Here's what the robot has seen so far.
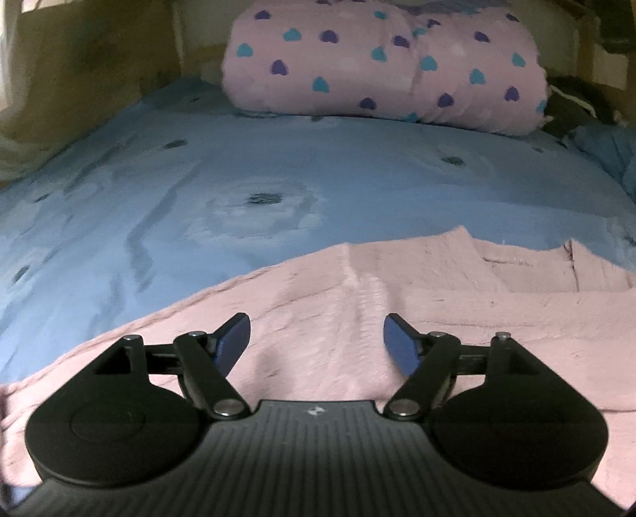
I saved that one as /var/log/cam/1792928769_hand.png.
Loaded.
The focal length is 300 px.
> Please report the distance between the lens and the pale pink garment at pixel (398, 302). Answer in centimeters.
~22.7 centimeters
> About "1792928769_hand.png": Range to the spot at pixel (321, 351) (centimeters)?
~19.4 centimeters
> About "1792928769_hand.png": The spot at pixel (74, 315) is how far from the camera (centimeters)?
~21.6 centimeters
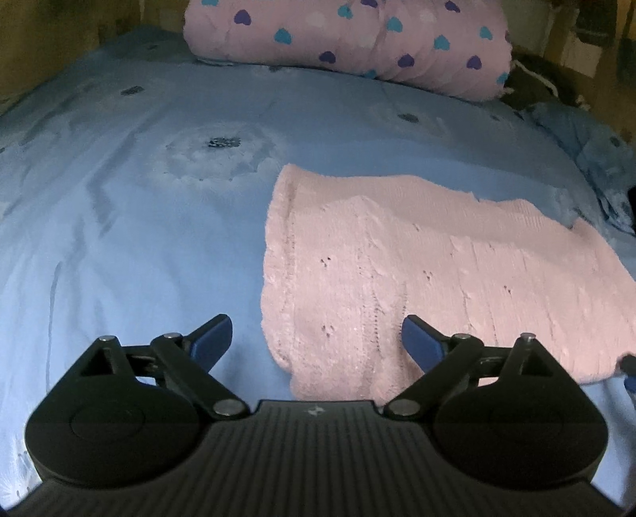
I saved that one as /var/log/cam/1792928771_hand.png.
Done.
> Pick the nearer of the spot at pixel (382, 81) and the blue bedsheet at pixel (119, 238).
The blue bedsheet at pixel (119, 238)
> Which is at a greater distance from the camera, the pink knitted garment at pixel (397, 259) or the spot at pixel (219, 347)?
The pink knitted garment at pixel (397, 259)
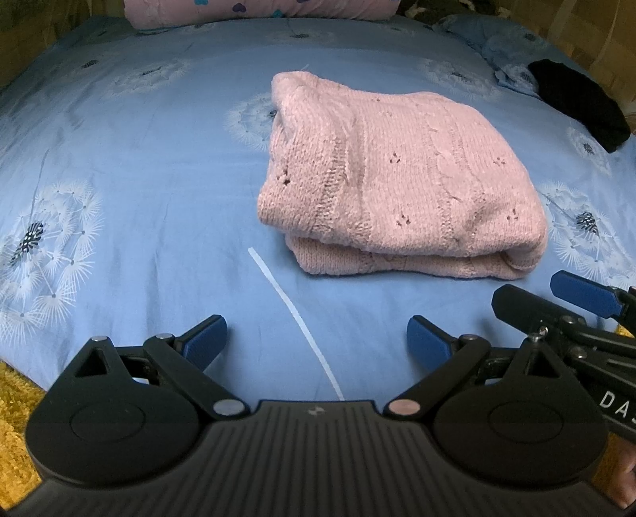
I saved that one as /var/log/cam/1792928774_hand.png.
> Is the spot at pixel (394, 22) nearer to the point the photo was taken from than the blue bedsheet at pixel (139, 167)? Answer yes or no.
No
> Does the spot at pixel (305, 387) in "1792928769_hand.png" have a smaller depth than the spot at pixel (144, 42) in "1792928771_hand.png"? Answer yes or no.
Yes
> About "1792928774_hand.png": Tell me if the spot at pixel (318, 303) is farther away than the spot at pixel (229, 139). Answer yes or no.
No
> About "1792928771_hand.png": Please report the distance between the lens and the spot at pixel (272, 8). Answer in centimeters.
~51.0 centimeters
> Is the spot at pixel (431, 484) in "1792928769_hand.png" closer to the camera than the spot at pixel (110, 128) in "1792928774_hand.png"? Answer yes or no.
Yes
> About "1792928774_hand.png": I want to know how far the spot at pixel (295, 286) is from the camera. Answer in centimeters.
~17.1 centimeters
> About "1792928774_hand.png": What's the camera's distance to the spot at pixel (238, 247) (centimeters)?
~18.6 centimeters
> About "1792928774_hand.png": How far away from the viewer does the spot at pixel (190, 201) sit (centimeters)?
~21.4 centimeters
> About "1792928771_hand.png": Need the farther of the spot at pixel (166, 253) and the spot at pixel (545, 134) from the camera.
The spot at pixel (545, 134)
